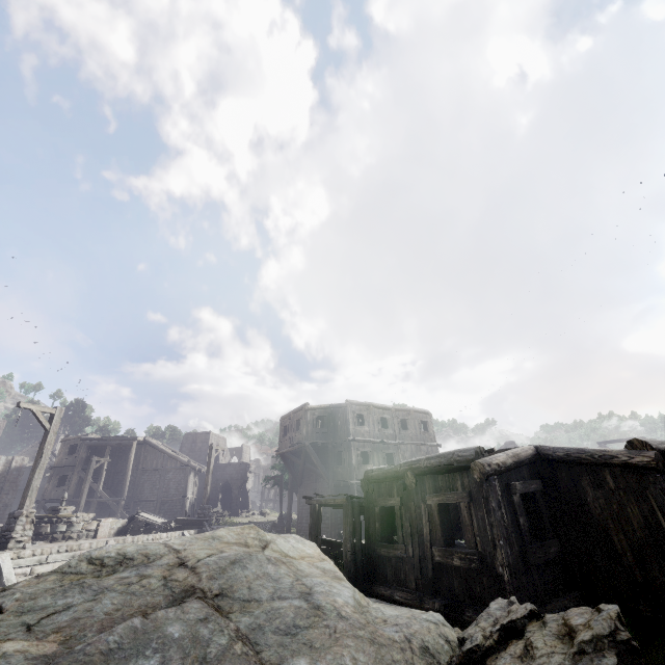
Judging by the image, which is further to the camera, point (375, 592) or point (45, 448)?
point (45, 448)

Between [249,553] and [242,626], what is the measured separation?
131 cm

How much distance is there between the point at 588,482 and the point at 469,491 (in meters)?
2.76

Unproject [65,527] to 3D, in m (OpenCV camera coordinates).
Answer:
(-11.85, 8.66, 14.78)

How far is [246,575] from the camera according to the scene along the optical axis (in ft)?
13.9

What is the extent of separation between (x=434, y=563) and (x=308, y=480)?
2066 cm

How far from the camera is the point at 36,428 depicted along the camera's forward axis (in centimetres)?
7544

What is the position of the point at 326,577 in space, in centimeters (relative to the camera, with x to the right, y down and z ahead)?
(-8, 359, 488)

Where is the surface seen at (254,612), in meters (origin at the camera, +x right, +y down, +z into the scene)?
(-0.88, 3.15, 3.74)

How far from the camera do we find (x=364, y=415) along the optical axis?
2573 centimetres

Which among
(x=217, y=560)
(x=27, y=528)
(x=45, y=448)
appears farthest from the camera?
(x=45, y=448)

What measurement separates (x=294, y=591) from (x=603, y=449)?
7466 mm

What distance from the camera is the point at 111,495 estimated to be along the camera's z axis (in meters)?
32.7

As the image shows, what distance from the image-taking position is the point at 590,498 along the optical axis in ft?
24.5

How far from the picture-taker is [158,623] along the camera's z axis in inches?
120

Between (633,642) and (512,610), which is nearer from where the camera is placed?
(633,642)

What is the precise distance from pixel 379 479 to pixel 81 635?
8.36 metres

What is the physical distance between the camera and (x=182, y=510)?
32.8 m

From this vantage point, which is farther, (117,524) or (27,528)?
(117,524)

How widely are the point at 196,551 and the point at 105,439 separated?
36155mm

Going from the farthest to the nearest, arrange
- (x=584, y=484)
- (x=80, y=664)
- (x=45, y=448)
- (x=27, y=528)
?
(x=45, y=448), (x=27, y=528), (x=584, y=484), (x=80, y=664)

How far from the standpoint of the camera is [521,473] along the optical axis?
799 centimetres

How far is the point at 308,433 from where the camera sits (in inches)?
981
